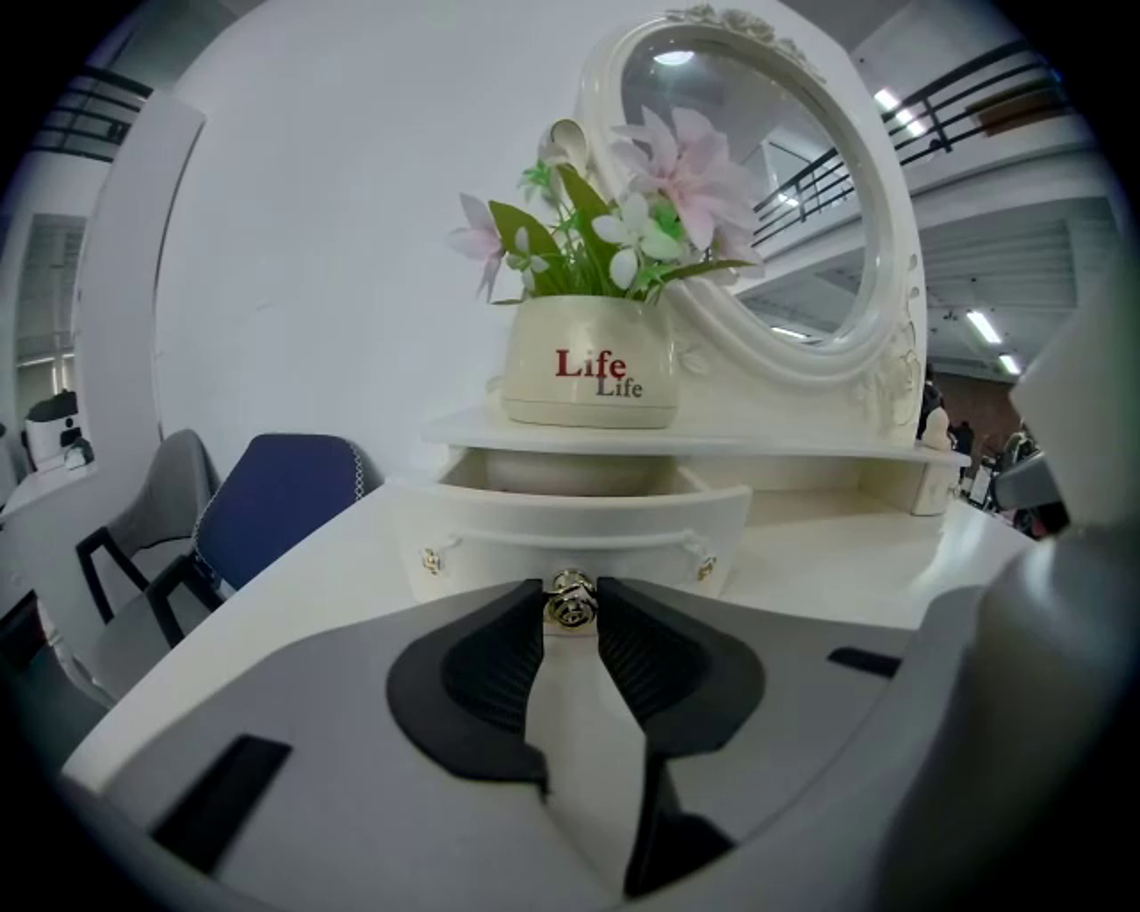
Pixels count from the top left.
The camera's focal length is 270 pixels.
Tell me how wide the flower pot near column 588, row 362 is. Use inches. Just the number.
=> 4.0
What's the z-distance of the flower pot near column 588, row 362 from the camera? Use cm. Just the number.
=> 14.2
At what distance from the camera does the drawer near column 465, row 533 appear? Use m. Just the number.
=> 0.104
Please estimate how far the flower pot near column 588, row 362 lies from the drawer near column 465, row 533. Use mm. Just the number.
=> 105
